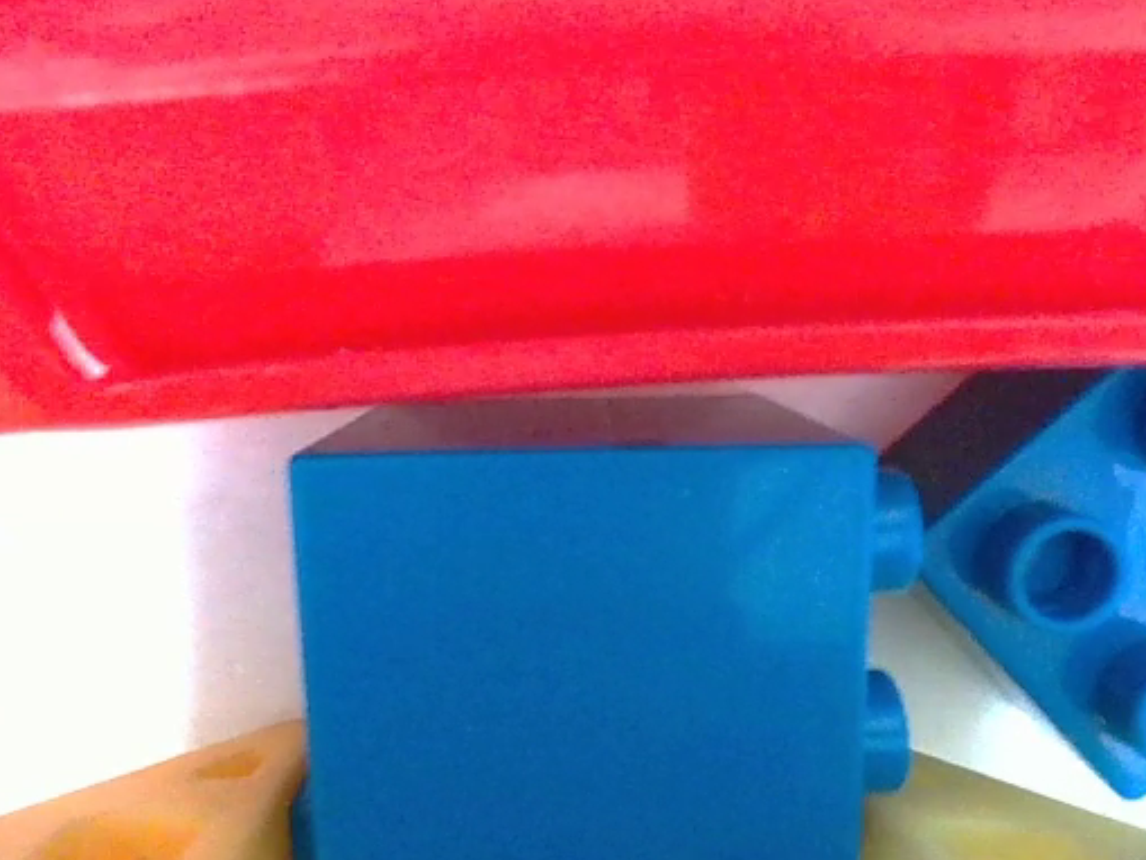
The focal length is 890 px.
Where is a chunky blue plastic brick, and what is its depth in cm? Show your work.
Position in the image: (584, 635)
Edge pixels: (303, 649), (868, 639)
Span in pixels = sqrt((868 - 303)^2 + (649 - 639)^2) = 565 px
Real span: about 3.8 cm
Distance from the camera = focal length * real span / span in pixels = 890 * 3.8 / 565 = 6.0 cm
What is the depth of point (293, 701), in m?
0.093
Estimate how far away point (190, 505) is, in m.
0.089
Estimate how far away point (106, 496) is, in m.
0.089
